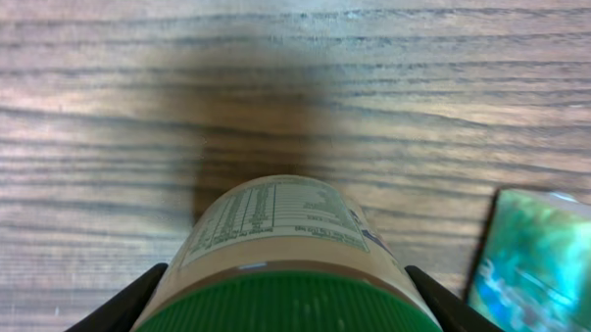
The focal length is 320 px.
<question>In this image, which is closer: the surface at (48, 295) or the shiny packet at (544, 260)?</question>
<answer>the shiny packet at (544, 260)</answer>
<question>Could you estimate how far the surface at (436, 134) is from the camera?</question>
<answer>11.1cm</answer>
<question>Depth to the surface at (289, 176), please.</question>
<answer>10.8cm</answer>
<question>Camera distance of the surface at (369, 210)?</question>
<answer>11.6cm</answer>
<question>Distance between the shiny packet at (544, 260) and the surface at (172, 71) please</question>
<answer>12.9cm</answer>
